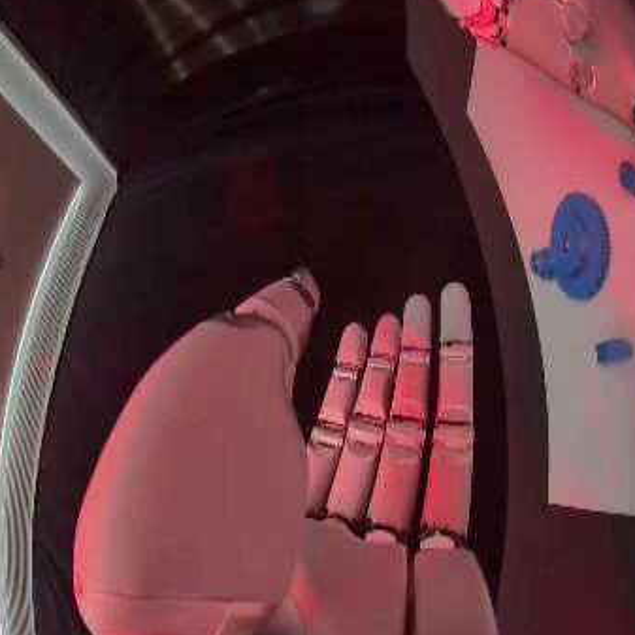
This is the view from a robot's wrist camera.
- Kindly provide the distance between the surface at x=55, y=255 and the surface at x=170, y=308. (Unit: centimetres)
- approx. 84.0cm
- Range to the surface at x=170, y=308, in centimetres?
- approx. 76.2cm
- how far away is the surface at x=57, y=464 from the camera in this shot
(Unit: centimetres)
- approx. 58.3cm
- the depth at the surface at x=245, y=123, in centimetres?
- approx. 115.1cm
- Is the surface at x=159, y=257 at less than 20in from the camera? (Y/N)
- N
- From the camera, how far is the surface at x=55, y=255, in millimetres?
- approx. 841mm
